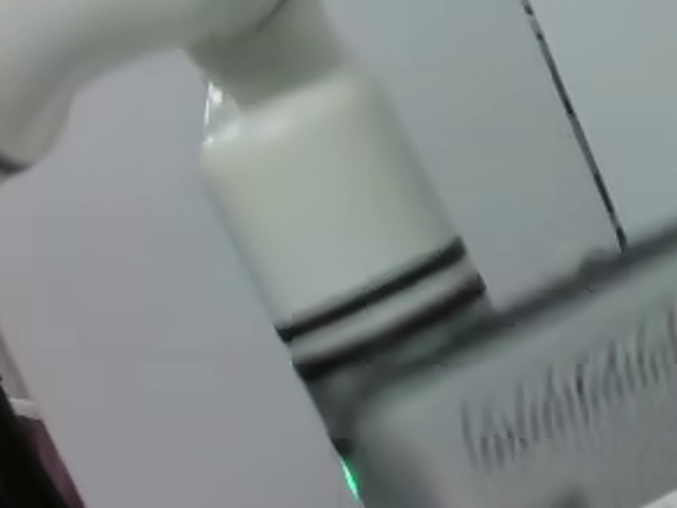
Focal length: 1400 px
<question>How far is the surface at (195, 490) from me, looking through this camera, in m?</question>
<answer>Along the camera's viewing axis, the surface at (195, 490) is 0.936m out.</answer>
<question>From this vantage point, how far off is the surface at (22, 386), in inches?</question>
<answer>The range from the camera to the surface at (22, 386) is 36.5in.</answer>
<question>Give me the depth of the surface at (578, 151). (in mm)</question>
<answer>Along the camera's viewing axis, the surface at (578, 151) is 897mm out.</answer>
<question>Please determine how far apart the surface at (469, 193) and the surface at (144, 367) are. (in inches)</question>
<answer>Between the surface at (469, 193) and the surface at (144, 367), the distance is 9.3in.</answer>
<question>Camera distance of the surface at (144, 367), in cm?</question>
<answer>Relative to the camera, the surface at (144, 367) sits at a depth of 91.8cm.</answer>
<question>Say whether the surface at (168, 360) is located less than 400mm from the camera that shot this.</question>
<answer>Nope</answer>
